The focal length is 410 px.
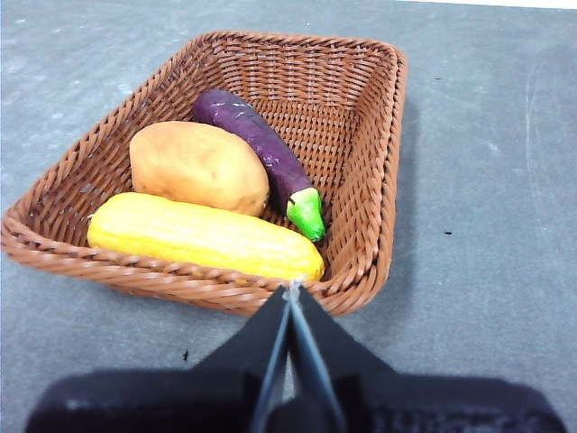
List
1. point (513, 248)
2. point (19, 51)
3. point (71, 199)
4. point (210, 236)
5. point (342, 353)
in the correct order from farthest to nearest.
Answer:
point (19, 51), point (513, 248), point (71, 199), point (210, 236), point (342, 353)

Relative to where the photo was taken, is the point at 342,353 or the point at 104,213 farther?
the point at 104,213

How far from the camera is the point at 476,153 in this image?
347 millimetres

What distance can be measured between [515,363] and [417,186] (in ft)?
0.47

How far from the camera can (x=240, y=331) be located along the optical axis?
9.5 centimetres

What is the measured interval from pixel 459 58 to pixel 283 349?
479 mm

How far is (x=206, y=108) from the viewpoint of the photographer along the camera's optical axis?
0.30m

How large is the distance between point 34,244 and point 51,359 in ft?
0.22

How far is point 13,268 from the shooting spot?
25.8 centimetres

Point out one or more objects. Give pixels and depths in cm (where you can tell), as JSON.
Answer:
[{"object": "yellow corn cob", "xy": [203, 236], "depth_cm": 21.2}, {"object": "large orange-brown potato", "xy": [198, 167], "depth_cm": 22.8}, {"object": "slim dark purple eggplant", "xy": [261, 153], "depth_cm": 26.8}, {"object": "shallow reddish-brown woven wicker basket", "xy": [361, 153]}]

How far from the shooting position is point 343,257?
8.67 inches

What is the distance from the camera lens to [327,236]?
26.3 cm

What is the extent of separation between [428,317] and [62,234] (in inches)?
8.21

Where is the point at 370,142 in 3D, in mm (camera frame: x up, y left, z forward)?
(50, -51, 276)

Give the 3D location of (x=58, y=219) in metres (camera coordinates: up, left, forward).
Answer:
(-0.002, 0.129, 0.222)

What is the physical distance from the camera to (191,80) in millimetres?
350

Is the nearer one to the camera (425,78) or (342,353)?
(342,353)

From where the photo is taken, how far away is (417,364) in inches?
8.45
